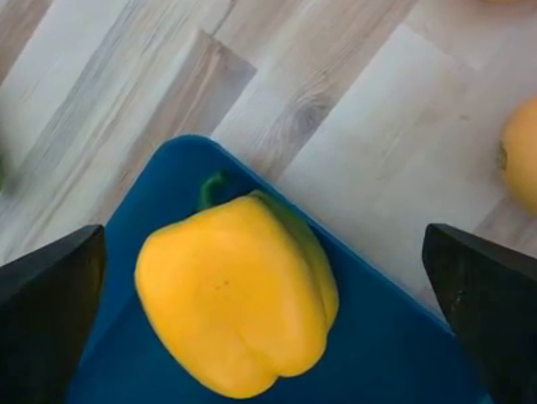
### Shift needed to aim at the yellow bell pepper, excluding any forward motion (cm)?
The alignment correction needed for the yellow bell pepper in the gripper's frame is 0.6 cm to the left and 4.1 cm down.

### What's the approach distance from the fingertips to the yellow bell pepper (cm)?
Moving straight along its axis, the tool tip reaches the level of the yellow bell pepper after 3.9 cm.

